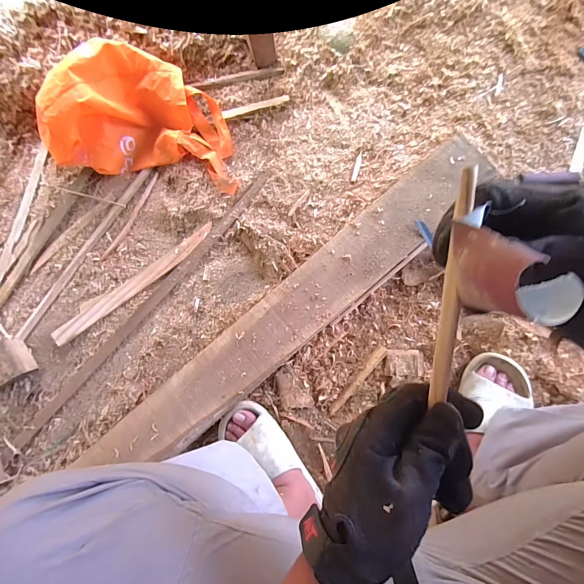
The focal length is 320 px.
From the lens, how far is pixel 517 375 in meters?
0.588

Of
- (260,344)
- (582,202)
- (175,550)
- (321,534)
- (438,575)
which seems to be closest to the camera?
(582,202)

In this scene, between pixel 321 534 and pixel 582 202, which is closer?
pixel 582 202

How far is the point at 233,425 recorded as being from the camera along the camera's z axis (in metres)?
0.624

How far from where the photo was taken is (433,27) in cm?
73.0

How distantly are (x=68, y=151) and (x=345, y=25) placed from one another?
0.679 m

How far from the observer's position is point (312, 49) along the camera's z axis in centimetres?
74.4

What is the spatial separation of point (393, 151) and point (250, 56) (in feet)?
1.319

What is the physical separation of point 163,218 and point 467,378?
2.420ft

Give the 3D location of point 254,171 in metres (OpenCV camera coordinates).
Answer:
(-0.087, -0.282, 0.751)

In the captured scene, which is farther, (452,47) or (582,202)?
(452,47)

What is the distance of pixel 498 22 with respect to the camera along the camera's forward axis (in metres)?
0.708

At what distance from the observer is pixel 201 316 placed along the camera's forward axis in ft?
2.305

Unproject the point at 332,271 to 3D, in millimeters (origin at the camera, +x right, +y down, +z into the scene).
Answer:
(78, -39, 623)

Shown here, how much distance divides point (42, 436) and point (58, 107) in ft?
2.201

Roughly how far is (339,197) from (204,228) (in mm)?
315

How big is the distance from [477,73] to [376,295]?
1.798 ft

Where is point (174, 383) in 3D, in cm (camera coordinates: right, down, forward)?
(-22.8, 17.7, 62.0)

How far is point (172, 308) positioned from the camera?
27.97 inches

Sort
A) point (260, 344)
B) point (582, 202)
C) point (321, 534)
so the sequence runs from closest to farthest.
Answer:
point (582, 202) → point (321, 534) → point (260, 344)

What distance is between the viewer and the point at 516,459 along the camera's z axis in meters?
0.456

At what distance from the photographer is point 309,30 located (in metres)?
0.741
